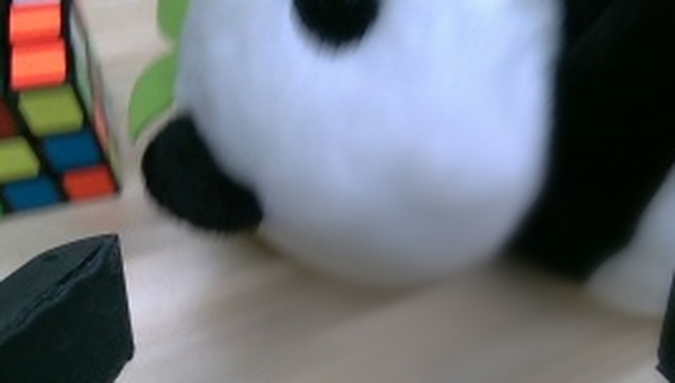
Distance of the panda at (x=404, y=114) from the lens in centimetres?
approximately 11.8 centimeters

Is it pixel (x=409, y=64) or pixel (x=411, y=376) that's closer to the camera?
pixel (x=409, y=64)

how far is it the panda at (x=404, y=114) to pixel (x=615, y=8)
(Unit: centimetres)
approximately 5.4 centimeters

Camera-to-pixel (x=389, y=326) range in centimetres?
approximately 18.1 centimeters

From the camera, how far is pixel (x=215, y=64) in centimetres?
approximately 13.7 centimeters

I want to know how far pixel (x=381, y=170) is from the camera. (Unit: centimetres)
approximately 12.1 centimeters

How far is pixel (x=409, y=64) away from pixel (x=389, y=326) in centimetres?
approximately 9.5 centimeters

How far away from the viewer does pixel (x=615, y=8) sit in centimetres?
approximately 12.4 centimeters

